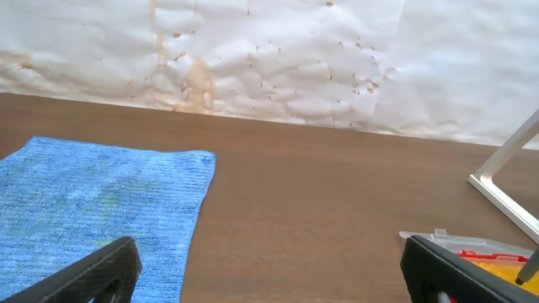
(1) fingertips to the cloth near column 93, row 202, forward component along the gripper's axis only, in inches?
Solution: ~7.4 inches
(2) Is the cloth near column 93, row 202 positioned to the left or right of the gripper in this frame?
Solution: left
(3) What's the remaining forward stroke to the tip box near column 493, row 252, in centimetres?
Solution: ~19.8 centimetres
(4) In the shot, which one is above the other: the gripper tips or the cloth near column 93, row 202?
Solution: the cloth near column 93, row 202
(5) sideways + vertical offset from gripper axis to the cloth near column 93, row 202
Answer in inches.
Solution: left 8.8 inches / down 5.1 inches
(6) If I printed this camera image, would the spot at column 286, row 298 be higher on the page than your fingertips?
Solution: no
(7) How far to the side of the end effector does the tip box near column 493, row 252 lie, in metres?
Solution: right 0.278 metres
